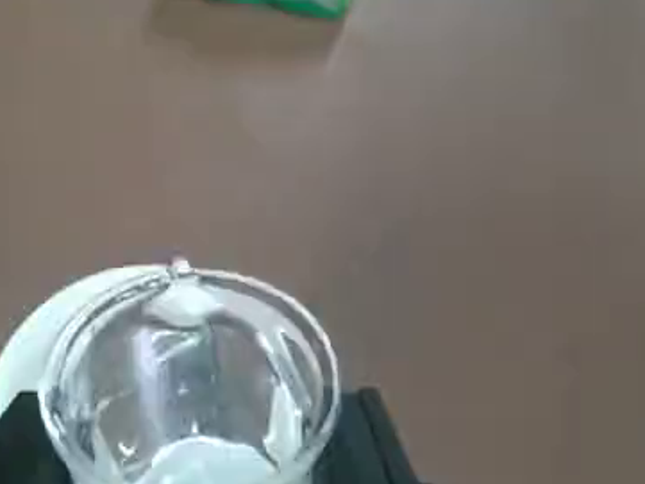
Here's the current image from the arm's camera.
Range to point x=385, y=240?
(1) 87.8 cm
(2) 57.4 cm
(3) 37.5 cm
(3)
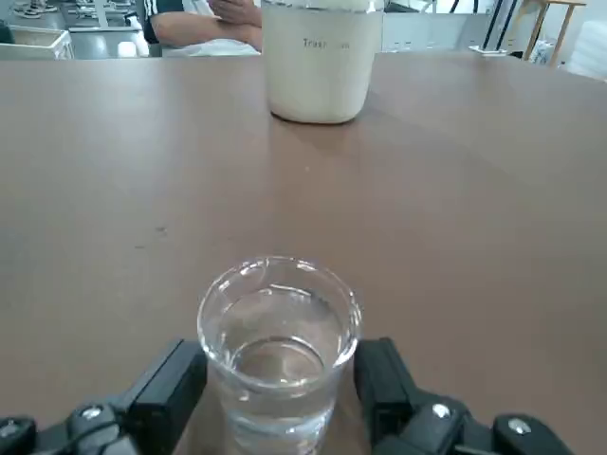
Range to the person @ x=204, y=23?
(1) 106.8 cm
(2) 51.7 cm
(1)
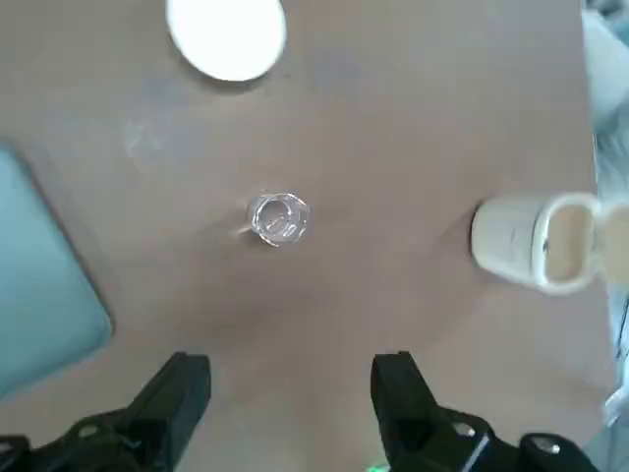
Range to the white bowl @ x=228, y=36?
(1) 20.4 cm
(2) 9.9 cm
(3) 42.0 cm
(3)
